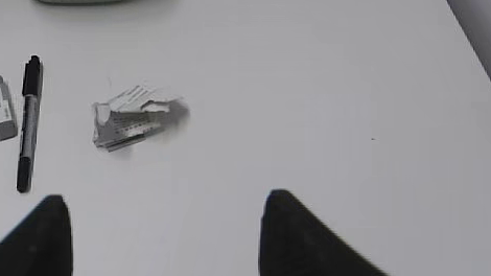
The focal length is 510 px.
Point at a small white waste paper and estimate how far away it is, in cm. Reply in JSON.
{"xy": [130, 117], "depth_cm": 41.0}
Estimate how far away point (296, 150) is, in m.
0.40
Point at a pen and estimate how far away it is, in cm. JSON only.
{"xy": [34, 68], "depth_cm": 45.6}
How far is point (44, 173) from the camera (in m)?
0.40
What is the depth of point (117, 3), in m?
0.52
